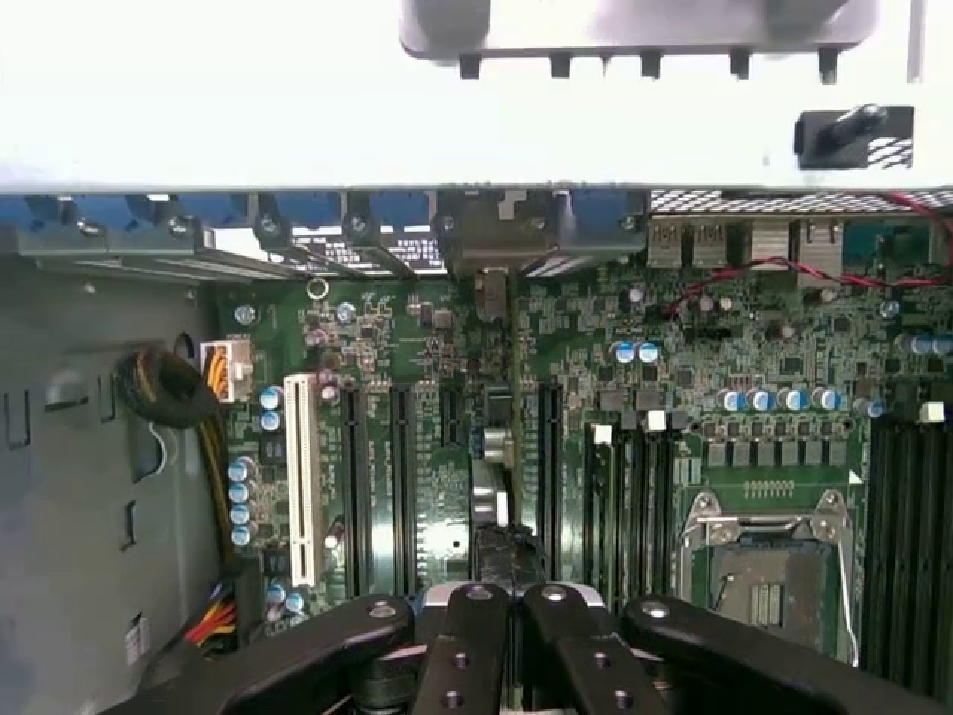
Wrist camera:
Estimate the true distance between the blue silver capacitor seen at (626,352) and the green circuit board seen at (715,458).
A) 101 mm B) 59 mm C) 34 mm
B

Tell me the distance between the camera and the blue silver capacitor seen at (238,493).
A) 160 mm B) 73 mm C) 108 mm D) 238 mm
D

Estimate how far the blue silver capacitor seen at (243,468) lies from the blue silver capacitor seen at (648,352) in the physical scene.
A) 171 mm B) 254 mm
A

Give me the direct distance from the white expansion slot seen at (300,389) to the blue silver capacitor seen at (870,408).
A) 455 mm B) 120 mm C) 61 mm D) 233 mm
D

